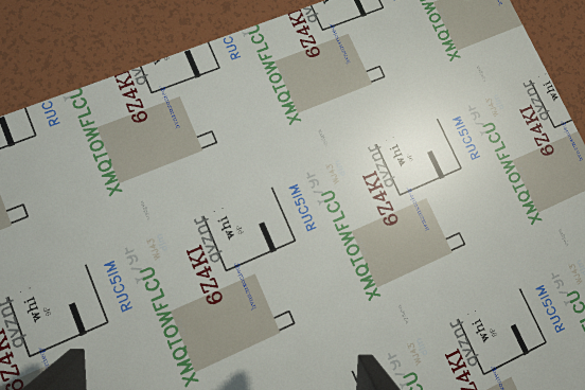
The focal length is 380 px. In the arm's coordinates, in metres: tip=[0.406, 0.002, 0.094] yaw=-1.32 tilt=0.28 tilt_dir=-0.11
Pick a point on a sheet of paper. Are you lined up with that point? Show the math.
Sheet of paper: at (270, 237)
Spot straight below the gripper: (218, 344)
Gap right in the picture ≈ 0.020 m
Gap up in the picture ≈ 0.043 m
Picture right, in the arm's axes = (cos(yaw), sin(yaw)) = (cos(-1.32), sin(-1.32)) = (0.248, -0.969)
Picture up, in the arm's axes = (-sin(yaw), cos(yaw)) = (0.969, 0.248)
Move = gap right · picture right + gap up · picture up = 0.020 · (0.248, -0.969) + 0.043 · (0.969, 0.248) = (0.047, -0.009) m
Target = tip + move = (0.406, 0.002) + (0.047, -0.009) = (0.453, -0.007) m
Length of the move = √(0.047² + (-0.009)²) = 0.048 m
Lined up (within 0.02 m)? 0.048 ≥ 0.02, so no
